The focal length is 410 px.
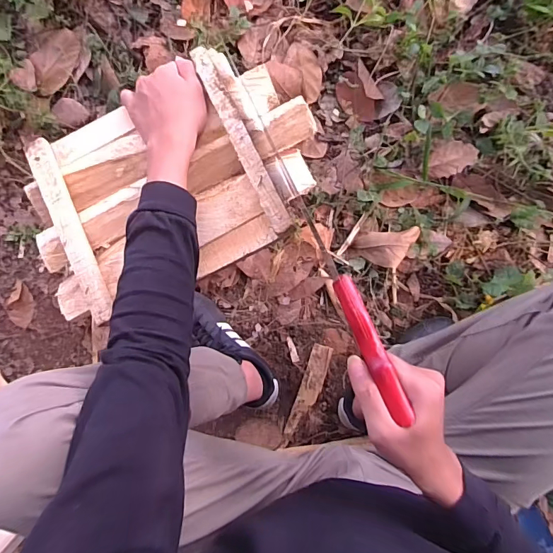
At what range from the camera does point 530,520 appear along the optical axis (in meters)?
0.736

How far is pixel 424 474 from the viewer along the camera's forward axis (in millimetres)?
348

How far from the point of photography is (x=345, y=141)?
2.542 feet

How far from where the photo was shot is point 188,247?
45.3 centimetres

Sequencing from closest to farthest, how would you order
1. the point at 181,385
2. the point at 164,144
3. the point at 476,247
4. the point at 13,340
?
the point at 181,385, the point at 164,144, the point at 476,247, the point at 13,340

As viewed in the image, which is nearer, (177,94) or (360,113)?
(177,94)

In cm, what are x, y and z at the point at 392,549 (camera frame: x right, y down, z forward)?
(9.3, 21.8, 32.6)

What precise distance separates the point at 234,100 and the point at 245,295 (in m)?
0.393

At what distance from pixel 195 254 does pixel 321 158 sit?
414 millimetres

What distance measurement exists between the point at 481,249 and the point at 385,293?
0.190 m

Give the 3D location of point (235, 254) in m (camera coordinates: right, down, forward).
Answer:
(-0.048, -0.025, 0.477)

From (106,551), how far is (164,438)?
94mm

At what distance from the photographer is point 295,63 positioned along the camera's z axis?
30.53 inches

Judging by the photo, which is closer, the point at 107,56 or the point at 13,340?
the point at 107,56

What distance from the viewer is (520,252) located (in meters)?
0.741

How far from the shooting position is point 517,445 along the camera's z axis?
465 millimetres

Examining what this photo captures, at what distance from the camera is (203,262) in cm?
48.3

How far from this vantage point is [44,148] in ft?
1.741

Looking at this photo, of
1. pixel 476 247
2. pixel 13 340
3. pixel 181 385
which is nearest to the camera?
pixel 181 385

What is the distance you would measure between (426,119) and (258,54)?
339 mm

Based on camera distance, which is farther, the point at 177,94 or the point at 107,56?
the point at 107,56

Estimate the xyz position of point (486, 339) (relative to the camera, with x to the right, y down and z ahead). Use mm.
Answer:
(269, 80, 522)

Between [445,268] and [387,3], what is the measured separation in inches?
19.62
